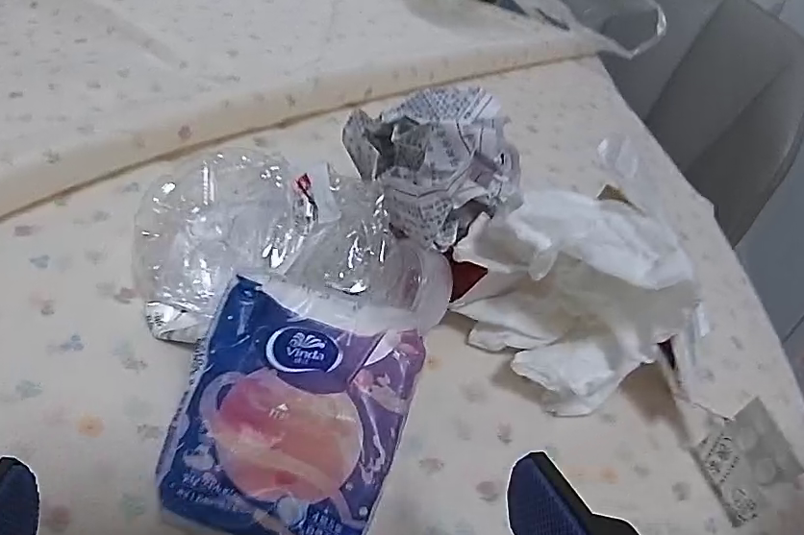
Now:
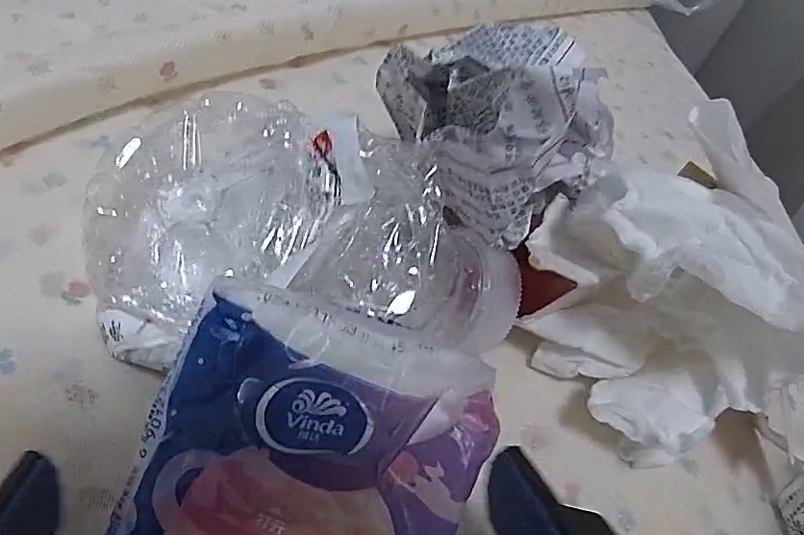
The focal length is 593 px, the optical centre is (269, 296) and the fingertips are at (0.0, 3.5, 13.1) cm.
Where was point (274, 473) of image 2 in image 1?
[280, 384]
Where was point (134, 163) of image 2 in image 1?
[167, 200]
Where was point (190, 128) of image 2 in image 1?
[208, 174]
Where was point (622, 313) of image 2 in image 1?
[538, 300]
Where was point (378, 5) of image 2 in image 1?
[347, 74]
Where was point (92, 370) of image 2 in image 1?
[142, 347]
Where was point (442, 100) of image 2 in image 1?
[390, 149]
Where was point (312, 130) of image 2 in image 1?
[296, 173]
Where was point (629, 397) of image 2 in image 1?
[543, 357]
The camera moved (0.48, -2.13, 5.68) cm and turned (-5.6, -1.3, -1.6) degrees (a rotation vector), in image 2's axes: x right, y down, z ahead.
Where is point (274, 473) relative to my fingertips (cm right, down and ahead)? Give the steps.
Same point in image 1: (280, 384)
Lens distortion: small
Corrected for the turn = (280, 384) rotated by (5.6, 1.3, 1.6) degrees = (292, 326)
Parallax in y = 326 - 473 = -147 px
Pixels from centre = 326 - 296 = 30 px
Depth = (focal length * move down - pixels from centre * move ahead) / parallax = (593 * (-2.13) - 30 * 5.68) / (-147) = (-1263.09 - 170.4) / (-147) = -1433.49 / (-147) = 9.8 cm
Right of the camera = (x - centre x) * depth / focal length = (274 - 269) * 9.8 / 593 = 0.1 cm
Down from the camera = (y - centre y) * depth / focal length = (473 - 296) * 9.8 / 593 = 2.9 cm
From the fingertips = (right, down, depth) - fingertips = (0.1, 2.9, 9.8) - (0.0, 3.5, 13.1) = (0.1, -0.6, -3.3) cm
Between the fingers? maybe
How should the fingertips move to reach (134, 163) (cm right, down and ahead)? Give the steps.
Same point in image 1: (167, 200)
Lens distortion: small
Corrected for the turn = (167, 200) rotated by (5.6, 1.3, 1.6) degrees = (182, 137)
Parallax in x = 182 - 134 = 48 px
Pixels from centre = 182 - 269 = -87 px
Depth = (focal length * move right - pixels from centre * move ahead) / parallax = (593 * 0.48 - (-87) * 5.68) / 48 = (284.64 - (-494.16)) / 48 = 778.8 / 48 = 16.2 cm
Right of the camera: about -3.8 cm
Down from the camera: about -3.8 cm
From the fingertips = (right, down, depth) - fingertips = (-3.8, -3.8, 16.2) - (0.0, 3.5, 13.1) = (-3.8, -7.3, 3.1) cm
Between the fingers? no
